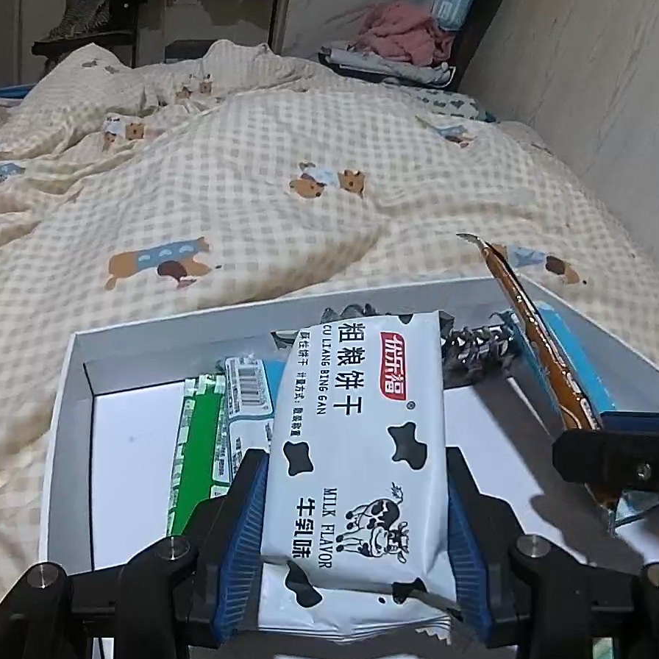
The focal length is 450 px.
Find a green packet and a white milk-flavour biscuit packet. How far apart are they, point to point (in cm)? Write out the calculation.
Green packet: at (193, 457), depth ≈ 16.1 cm
White milk-flavour biscuit packet: at (362, 443), depth ≈ 10.8 cm
Offset across the image ≈ 6.5 cm
Depth offset = 16.1 − 10.8 = 5.3 cm
Straight-line distance = √(offset across the image² + depth offset²) = √(6.5² + 5.3²) = 8.4 cm
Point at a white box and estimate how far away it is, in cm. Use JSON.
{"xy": [68, 406], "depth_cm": 15.3}
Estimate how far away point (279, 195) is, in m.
0.358
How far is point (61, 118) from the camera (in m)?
0.520
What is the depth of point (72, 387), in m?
0.164
